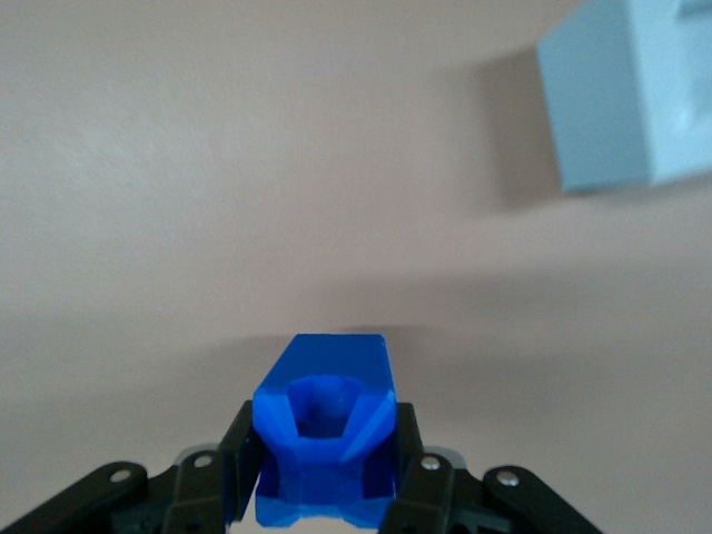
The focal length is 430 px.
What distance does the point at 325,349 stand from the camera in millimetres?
176

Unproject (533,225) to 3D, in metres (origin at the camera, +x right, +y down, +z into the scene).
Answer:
(0.107, -0.026, 0.266)

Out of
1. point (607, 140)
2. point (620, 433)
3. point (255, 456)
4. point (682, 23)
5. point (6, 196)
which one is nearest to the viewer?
point (255, 456)

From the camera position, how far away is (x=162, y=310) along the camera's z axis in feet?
0.845

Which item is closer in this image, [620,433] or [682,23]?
[682,23]

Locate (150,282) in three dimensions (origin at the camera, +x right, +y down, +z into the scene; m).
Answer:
(-0.126, 0.009, 0.255)

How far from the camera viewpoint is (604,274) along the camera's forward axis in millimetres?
272

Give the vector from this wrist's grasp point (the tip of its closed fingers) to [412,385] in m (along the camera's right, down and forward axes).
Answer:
(0.042, 0.022, 0.118)

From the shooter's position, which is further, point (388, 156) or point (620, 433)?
point (620, 433)

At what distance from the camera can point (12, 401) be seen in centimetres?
25.7

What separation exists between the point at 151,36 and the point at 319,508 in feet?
0.837

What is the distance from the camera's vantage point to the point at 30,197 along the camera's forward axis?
0.245 metres

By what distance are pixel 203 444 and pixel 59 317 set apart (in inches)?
4.56

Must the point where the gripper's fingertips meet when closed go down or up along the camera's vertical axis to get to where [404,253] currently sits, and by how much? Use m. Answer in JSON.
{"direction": "up", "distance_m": 0.062}

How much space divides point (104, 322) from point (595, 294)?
0.306m

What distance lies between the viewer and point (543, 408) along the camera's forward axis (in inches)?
11.02

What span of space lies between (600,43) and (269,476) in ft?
0.752

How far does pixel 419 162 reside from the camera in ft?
0.844

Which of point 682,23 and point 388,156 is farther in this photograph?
point 388,156

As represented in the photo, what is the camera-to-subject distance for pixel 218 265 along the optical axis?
0.257 metres

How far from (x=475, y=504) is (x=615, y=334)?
22.6cm

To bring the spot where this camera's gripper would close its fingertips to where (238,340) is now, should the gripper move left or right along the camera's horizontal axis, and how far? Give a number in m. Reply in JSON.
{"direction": "left", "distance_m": 0.065}

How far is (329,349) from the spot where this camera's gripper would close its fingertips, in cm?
2.9

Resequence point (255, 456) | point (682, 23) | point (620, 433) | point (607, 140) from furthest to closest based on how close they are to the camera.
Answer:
point (620, 433)
point (607, 140)
point (682, 23)
point (255, 456)

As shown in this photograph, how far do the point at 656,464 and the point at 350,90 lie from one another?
318mm

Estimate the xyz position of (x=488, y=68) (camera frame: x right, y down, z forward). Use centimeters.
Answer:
(7.6, -11.9, 25.3)

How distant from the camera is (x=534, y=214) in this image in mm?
265
